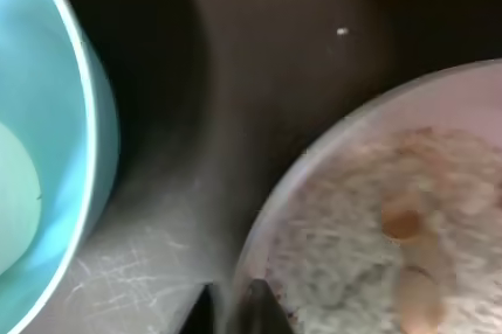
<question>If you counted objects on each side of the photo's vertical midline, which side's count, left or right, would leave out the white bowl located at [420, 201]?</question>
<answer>left</answer>
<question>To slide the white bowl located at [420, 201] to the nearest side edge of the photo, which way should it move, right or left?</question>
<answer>right</answer>
